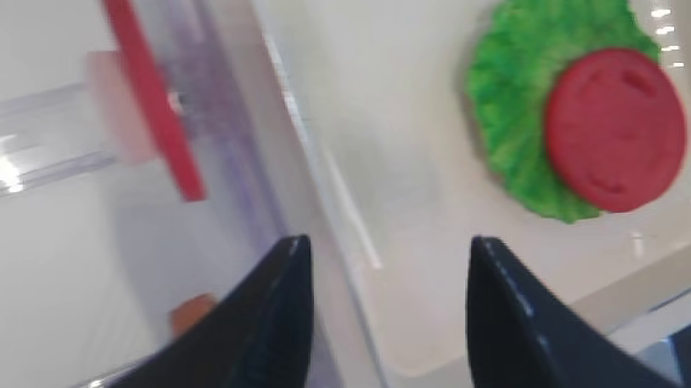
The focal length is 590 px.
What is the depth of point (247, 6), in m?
0.258
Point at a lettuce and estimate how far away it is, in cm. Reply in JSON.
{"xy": [568, 17], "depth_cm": 29.7}
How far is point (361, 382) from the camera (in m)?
0.277
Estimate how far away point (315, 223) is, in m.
0.270
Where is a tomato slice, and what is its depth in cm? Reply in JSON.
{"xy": [616, 126], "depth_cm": 29.2}
